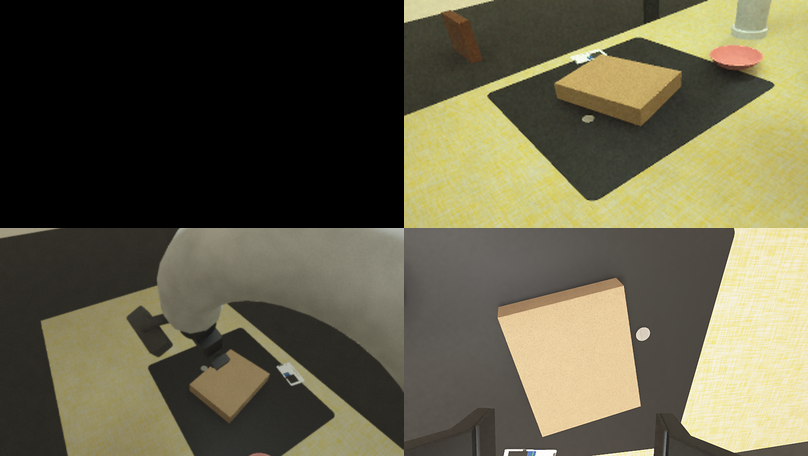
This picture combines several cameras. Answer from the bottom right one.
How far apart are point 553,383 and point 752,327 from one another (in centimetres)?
34.2

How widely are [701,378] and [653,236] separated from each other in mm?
270

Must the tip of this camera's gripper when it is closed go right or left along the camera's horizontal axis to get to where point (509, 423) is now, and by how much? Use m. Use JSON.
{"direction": "left", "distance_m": 0.136}

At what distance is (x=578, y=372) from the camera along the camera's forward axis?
44.4 centimetres

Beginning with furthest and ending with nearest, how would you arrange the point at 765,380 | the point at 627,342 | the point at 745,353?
the point at 765,380 → the point at 745,353 → the point at 627,342

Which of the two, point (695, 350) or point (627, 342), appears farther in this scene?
point (695, 350)

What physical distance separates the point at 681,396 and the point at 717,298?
0.607 ft

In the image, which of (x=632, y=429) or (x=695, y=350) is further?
(x=632, y=429)

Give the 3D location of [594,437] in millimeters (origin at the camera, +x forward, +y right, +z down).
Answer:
(559, -20, 167)

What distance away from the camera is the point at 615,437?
573mm

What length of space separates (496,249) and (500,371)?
17.0 cm

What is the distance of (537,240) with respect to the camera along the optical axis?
1.260 ft

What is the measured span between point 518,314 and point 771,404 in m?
0.535

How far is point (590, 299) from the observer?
1.305 ft

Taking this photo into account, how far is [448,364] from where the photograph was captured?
0.428 metres

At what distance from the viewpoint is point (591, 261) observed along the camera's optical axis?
1.356 ft

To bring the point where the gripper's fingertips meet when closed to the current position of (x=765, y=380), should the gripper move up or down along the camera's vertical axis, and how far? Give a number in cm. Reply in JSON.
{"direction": "down", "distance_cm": 3.4}

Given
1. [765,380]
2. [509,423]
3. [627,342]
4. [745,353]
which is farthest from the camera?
[765,380]

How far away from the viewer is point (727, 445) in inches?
26.46

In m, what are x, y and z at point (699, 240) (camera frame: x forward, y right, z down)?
(0.437, 0.127, -0.140)

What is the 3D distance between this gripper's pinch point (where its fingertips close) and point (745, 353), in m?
0.497

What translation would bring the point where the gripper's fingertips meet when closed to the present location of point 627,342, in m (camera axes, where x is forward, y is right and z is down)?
(0.304, 0.043, -0.039)

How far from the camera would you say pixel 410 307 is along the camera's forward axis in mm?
382

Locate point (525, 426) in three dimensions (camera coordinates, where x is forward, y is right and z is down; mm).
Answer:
(510, -127, 136)

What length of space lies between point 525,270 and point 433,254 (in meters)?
0.103

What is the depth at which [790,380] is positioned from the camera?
0.626 meters
